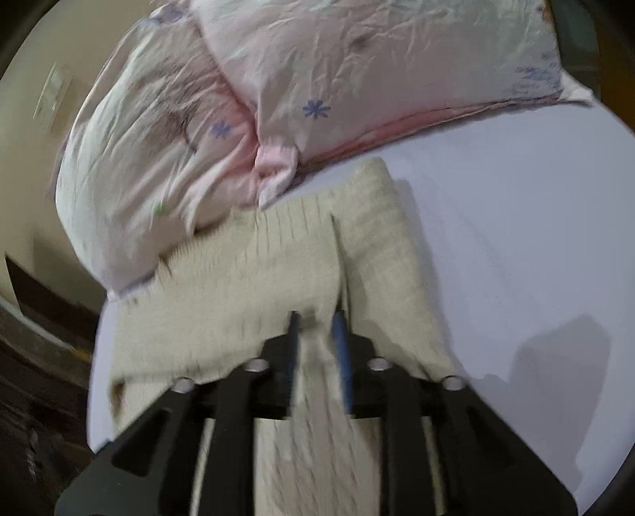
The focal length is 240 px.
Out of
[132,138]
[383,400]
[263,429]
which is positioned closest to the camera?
[383,400]

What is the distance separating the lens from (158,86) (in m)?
0.185

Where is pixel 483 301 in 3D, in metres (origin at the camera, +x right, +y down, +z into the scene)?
(0.096, 0.024, 0.114)

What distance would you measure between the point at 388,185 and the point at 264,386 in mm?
152

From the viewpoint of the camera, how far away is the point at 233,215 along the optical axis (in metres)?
0.276

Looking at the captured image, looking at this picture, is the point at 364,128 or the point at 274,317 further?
the point at 364,128

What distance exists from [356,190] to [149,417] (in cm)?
18.4

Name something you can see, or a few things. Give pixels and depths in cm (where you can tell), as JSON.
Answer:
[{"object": "sweater", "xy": [254, 286], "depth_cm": 20.8}, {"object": "beige wall", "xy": [36, 60]}, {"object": "dark floor", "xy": [36, 397]}]

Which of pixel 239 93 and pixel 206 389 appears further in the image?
pixel 239 93

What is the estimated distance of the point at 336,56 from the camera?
15.4 cm

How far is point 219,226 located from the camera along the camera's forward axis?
0.956ft

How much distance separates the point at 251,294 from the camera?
0.204 metres

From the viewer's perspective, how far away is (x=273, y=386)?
0.073 meters

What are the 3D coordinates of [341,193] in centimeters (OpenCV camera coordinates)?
(2.2, -5.7, 20.2)

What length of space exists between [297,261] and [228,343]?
0.092m

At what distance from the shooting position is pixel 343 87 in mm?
179

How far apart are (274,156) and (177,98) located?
0.147m

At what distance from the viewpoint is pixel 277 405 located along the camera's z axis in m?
0.066
